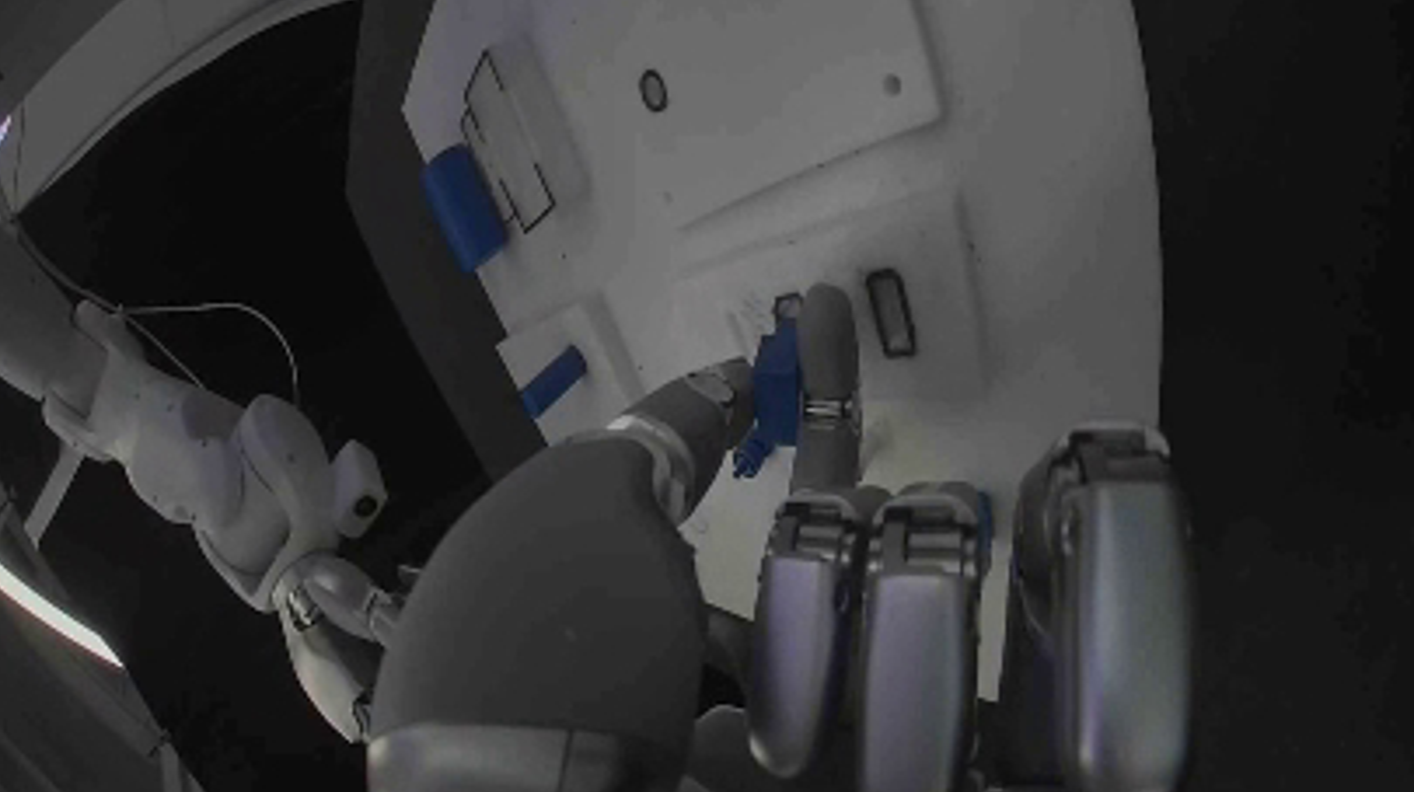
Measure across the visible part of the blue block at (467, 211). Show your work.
Real size ≈ 5.9 cm
Endpoints: (438, 154), (490, 257)
Apparent size = sqrt((490 - 438)^2 + (257 - 154)^2) = 115 px
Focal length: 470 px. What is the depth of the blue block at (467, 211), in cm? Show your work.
Distance = focal length * real size / apparent size = 470 * 5.9 / 115 = 24.1 cm
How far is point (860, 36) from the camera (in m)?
0.097
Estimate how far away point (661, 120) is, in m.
0.146
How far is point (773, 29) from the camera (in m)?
0.108
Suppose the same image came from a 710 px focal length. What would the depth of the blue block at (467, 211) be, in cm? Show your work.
Distance = focal length * real size / apparent size = 710 * 5.9 / 115 = 36.4 cm
